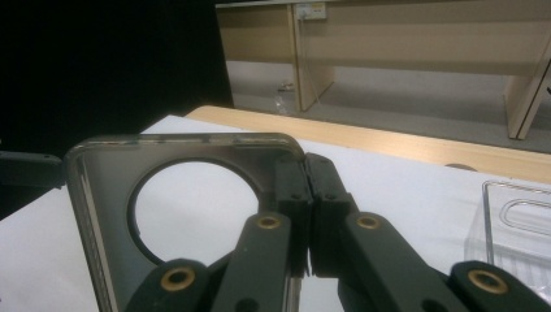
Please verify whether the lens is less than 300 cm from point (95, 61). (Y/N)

Y

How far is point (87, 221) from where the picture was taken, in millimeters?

135

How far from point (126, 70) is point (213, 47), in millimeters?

416

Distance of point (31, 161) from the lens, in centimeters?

20.4

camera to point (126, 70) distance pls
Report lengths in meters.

1.170

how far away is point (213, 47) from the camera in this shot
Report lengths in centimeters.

137.3

